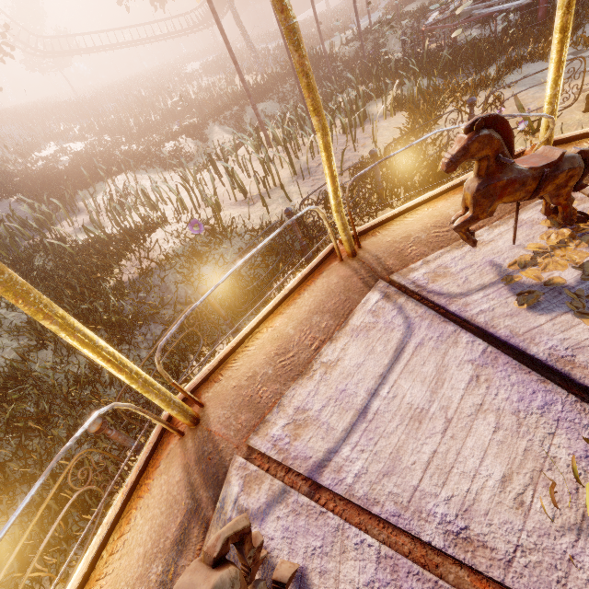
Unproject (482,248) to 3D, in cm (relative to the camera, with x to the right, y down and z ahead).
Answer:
(149, -37, 233)

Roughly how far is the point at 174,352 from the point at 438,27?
1721cm

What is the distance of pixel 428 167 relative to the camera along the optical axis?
17.8 feet

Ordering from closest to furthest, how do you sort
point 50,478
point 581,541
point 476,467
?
point 581,541, point 476,467, point 50,478

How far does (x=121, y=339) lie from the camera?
5.60 meters

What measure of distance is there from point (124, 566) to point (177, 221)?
706 cm

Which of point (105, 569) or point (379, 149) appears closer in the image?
point (105, 569)

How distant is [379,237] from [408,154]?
197 inches

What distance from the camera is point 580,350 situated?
5.19 feet

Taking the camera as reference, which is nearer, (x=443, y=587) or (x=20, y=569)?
(x=443, y=587)

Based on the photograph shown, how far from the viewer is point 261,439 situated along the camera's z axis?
1910 millimetres

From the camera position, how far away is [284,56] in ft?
110

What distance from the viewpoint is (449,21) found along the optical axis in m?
16.9

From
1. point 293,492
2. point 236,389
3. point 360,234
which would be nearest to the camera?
point 293,492

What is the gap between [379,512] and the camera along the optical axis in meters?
1.42

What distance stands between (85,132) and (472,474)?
3412cm

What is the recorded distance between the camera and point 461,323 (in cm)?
199

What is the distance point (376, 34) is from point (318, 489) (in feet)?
90.3

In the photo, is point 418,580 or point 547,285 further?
point 547,285

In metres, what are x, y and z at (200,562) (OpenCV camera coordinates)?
(-0.34, 0.96, 1.05)

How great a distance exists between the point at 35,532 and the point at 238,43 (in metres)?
69.7

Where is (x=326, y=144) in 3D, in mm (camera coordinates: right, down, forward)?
(227, -1071, 2109)

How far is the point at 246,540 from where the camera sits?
117 centimetres
